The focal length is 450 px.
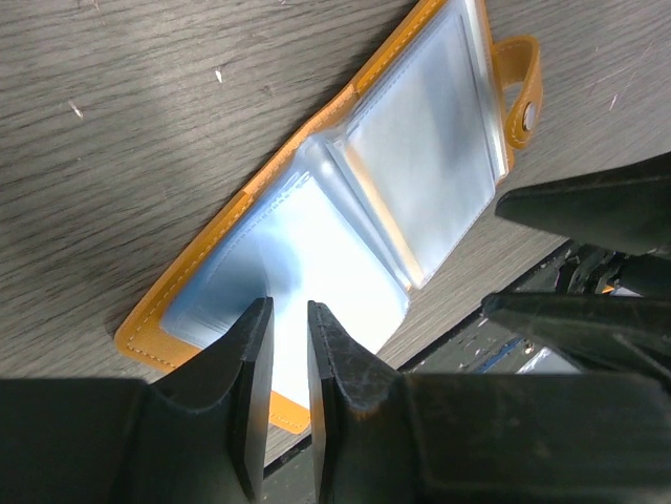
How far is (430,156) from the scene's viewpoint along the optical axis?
0.534 ft

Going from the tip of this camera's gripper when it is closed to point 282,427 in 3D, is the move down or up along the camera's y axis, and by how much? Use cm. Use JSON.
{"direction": "down", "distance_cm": 6.0}

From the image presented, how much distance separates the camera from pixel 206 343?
13.8 cm

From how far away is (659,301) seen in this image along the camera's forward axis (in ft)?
0.436

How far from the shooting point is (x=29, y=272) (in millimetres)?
100

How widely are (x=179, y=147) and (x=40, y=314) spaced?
0.054 m

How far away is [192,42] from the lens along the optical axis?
0.103 m

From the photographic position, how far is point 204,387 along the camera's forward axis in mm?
74

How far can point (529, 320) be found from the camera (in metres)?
0.148

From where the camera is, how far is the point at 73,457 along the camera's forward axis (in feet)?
0.095

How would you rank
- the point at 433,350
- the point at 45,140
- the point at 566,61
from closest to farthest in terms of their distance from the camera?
the point at 45,140
the point at 566,61
the point at 433,350

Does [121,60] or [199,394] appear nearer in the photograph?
[199,394]

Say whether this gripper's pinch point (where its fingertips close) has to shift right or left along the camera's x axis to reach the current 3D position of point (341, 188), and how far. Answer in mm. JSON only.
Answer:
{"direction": "right", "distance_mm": 18}

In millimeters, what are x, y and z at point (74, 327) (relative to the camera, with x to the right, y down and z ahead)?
(-69, 20, 114)

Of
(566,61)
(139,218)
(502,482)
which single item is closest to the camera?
(502,482)

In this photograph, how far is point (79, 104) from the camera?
0.092 metres

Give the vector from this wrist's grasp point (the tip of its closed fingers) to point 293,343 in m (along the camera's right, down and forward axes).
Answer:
(0.001, 0.014, 0.015)

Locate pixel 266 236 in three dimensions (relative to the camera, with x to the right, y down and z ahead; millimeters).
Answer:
(-21, -5, 134)

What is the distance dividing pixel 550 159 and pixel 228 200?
19.5 centimetres

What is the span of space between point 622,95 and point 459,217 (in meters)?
0.163

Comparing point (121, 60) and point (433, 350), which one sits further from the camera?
point (433, 350)

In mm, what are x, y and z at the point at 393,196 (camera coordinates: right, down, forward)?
(20, -19, 159)

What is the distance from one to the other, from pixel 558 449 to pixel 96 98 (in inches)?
4.05

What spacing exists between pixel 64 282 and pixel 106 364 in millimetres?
31

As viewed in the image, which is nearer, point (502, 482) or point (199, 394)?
point (502, 482)

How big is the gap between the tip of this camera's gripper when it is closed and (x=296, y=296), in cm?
0.7

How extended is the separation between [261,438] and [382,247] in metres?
0.080
